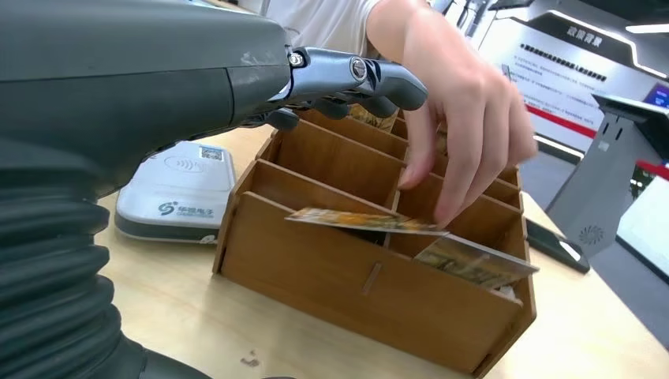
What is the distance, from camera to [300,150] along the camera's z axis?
0.260 metres

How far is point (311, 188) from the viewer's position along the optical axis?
0.216 m
